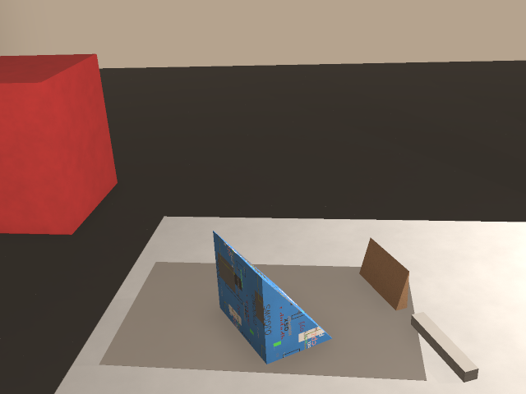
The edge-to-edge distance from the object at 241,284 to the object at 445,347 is 98 millimetres.
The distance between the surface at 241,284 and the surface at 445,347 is 233 millimetres.
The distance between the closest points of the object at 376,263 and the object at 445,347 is 30 millimetres.
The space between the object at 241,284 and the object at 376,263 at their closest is 97 millimetres.
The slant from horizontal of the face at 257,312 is 90°.
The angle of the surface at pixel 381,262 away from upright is 17°.
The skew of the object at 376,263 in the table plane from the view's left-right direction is 70°.
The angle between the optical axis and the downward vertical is 66°.
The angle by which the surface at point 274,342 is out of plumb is 0°.
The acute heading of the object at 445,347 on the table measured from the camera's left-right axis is 72°.
